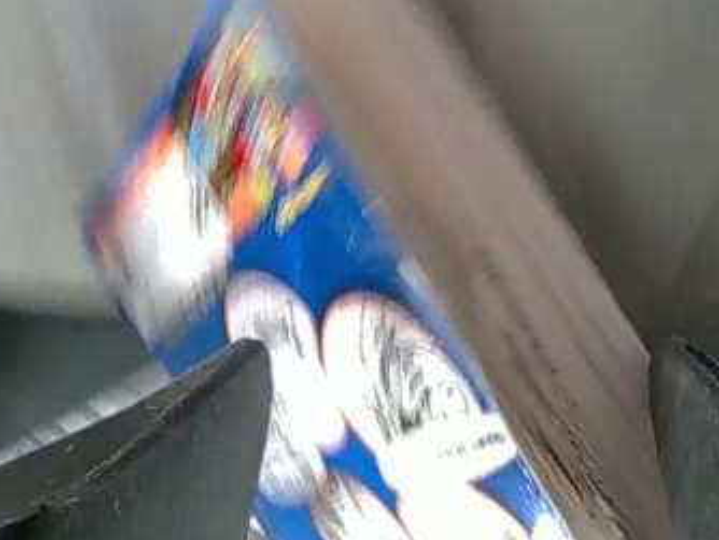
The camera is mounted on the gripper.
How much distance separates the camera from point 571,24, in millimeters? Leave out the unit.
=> 130
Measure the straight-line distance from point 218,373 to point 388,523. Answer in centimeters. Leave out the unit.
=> 7.1
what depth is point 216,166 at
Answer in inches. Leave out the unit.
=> 6.5
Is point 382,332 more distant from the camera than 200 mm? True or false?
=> false
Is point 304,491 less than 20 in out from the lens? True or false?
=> true
